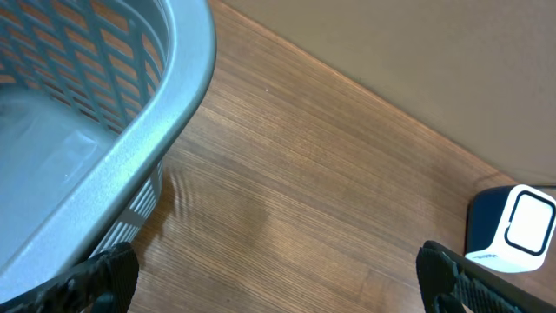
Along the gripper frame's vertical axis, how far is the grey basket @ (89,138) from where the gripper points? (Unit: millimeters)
Down: 61 mm.
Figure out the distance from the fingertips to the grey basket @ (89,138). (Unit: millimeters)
Roughly 352 mm.
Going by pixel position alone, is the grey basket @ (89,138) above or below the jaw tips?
Above.
